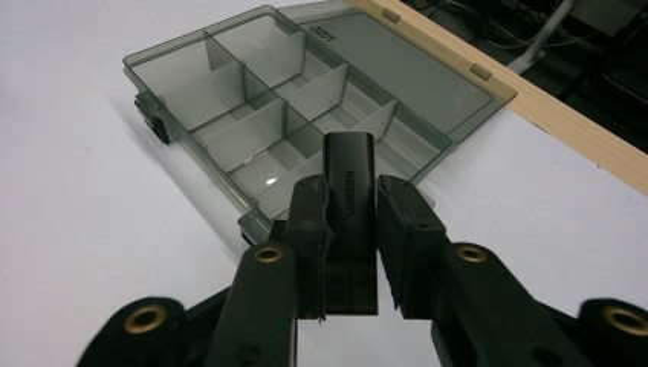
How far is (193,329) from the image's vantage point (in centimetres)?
6.3

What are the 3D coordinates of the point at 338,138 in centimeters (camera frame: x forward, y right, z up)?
(9.8, 0.4, 1.3)

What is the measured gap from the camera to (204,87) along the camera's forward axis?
9.13 inches

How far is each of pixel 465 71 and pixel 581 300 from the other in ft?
0.72

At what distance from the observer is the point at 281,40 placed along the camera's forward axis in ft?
0.84

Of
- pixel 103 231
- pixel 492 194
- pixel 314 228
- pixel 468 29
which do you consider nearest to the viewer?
pixel 314 228

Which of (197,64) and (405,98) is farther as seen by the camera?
(405,98)

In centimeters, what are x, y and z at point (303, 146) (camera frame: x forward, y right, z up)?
(24.0, -1.4, 2.7)

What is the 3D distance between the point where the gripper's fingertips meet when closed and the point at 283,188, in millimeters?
89

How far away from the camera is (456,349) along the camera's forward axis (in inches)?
2.51

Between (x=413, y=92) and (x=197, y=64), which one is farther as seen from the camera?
(x=413, y=92)

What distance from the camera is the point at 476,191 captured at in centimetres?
25.2

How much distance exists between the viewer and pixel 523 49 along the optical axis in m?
1.59

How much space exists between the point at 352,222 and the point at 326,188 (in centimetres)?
1.1

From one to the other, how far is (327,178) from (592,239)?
0.817ft

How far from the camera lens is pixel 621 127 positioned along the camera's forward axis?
1310 millimetres

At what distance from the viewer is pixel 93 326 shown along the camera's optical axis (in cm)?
17.4

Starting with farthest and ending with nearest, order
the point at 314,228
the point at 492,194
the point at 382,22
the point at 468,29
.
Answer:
the point at 468,29
the point at 382,22
the point at 492,194
the point at 314,228

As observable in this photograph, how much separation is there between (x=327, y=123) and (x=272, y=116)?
59 mm

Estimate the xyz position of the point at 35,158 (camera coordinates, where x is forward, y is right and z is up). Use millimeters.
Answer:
(223, -195, 17)

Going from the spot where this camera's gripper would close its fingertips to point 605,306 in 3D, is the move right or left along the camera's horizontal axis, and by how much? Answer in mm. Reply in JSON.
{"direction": "right", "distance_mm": 42}

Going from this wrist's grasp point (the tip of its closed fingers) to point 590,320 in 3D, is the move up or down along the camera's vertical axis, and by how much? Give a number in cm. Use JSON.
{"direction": "down", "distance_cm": 1.7}

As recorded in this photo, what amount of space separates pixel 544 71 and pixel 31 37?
1.82 meters

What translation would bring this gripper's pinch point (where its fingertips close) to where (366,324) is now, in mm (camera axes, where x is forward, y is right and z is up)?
(79, 16, -76)

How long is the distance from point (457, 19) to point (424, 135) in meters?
1.80

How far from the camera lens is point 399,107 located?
0.24 metres

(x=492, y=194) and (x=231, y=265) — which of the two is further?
(x=492, y=194)
